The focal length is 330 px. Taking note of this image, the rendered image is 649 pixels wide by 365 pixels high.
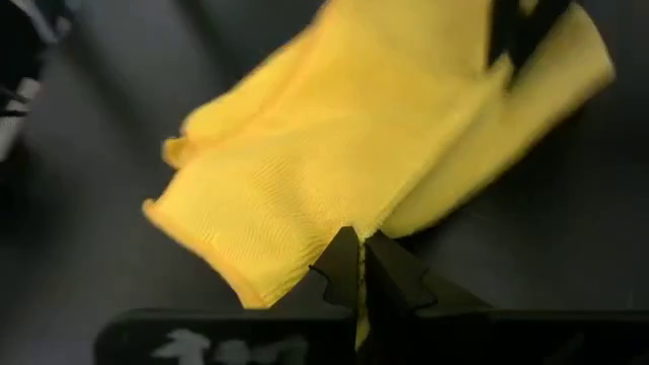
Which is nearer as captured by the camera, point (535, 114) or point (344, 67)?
point (535, 114)

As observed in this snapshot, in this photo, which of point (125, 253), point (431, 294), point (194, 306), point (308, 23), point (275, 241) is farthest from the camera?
point (308, 23)

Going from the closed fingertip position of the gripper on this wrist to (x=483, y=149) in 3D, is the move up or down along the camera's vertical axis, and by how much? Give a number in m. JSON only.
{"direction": "up", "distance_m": 0.034}

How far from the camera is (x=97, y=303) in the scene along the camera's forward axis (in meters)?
0.180

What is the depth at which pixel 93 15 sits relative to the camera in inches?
12.76

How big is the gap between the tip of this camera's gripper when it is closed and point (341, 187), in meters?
0.037

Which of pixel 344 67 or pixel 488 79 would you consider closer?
pixel 488 79

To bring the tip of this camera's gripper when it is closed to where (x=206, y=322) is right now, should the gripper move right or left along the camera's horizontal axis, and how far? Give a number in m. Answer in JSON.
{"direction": "left", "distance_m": 0.023}

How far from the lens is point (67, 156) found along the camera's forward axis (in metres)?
0.242

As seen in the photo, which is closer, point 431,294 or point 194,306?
point 431,294

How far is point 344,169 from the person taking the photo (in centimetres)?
14.7

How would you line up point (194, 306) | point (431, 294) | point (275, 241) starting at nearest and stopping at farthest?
point (431, 294) < point (275, 241) < point (194, 306)

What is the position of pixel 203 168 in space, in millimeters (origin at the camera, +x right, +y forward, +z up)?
(-63, 170, 8)

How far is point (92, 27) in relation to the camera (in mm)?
314

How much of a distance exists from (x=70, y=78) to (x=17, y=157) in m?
0.080

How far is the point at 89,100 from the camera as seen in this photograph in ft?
0.867

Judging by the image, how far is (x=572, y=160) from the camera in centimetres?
14.0

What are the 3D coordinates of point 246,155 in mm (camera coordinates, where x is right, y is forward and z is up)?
(-40, 169, 15)

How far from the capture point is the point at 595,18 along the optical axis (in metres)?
0.165

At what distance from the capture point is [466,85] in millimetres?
154

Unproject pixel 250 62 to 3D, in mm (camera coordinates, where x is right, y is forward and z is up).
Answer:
(-51, 227, 85)

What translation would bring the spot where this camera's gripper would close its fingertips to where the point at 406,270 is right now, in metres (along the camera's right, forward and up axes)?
(0.007, -0.037, 0.000)

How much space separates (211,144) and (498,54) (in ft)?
0.497

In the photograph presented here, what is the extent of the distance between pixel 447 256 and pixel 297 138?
9.0cm

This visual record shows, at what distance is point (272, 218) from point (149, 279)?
8.7 centimetres

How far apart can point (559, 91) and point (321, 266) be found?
5.58 inches
